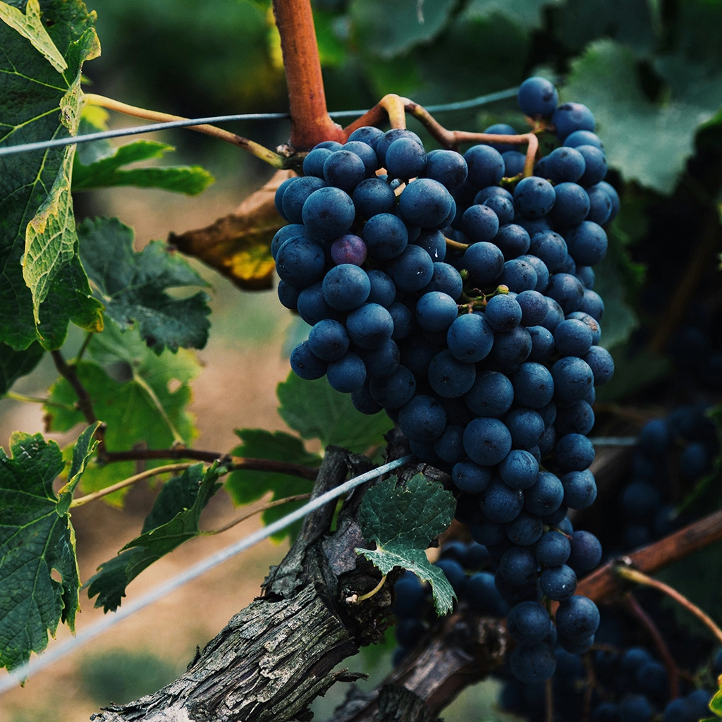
- Please compute the straight-line distance between the grape stem at (199, 129) and the blue grape at (425, 203).
- ~3.3 inches
- Please compute the straight-line distance between the dried brown leaf at (240, 238) and the spot at (555, 556).
- ~5.9 inches
- Please compute the straight-line distance between the spot at (464, 476) and the spot at (307, 276).
- ~2.6 inches
- Next: the blue grape at (425, 203) or the dried brown leaf at (240, 238), which is closer to the camera?
- The blue grape
- Distance of the grape stem at (199, 129) from the lens?
- ~13.0 inches
- Could you estimate how far the spot at (555, 556) is from the camera?
- ~11.9 inches
- Tell me the distance from the viewpoint to the spot at (20, 204).
- ~12.8 inches
- Guess how far the spot at (307, 276) is from the lens.
- ~11.3 inches
